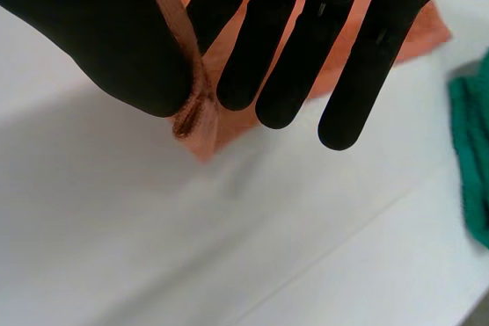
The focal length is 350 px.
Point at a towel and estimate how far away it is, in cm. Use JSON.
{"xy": [482, 98], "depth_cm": 29.4}
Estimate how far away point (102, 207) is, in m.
0.234
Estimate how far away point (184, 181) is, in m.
0.252
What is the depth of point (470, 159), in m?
0.322
